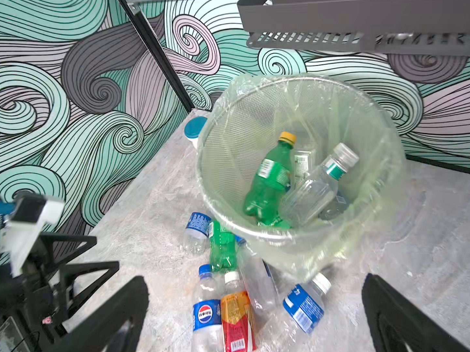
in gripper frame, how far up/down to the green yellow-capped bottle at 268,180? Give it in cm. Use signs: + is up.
-11.7

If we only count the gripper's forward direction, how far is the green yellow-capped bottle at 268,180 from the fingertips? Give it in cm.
28.1

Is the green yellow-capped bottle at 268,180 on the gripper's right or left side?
right

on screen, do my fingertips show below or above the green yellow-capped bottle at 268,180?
below

